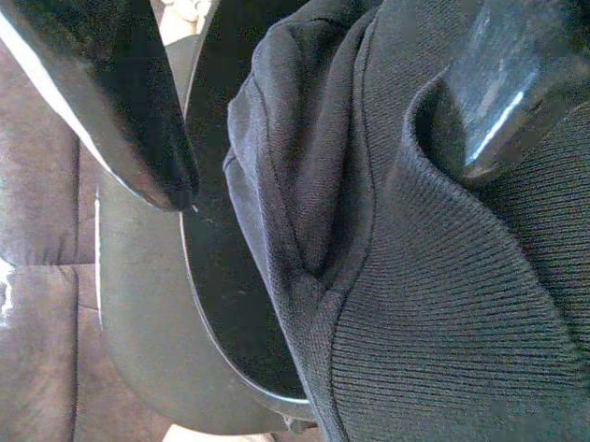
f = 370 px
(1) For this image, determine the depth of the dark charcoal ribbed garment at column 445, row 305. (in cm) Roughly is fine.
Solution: The depth is 8 centimeters.
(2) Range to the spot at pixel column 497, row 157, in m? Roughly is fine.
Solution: The spot at pixel column 497, row 157 sits about 0.07 meters away.
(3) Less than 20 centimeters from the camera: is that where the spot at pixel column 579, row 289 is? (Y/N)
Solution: Y
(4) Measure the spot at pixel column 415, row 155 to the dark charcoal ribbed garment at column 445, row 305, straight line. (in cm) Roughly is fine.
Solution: Best guess: 3 centimeters.
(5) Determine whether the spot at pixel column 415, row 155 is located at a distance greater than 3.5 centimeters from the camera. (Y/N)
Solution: Y
